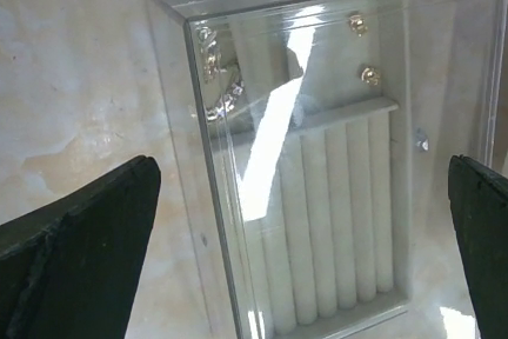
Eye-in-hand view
* **the box at 328,62 lateral side:** right
* **axial distance tip to the box at 328,62 (m):** 0.14
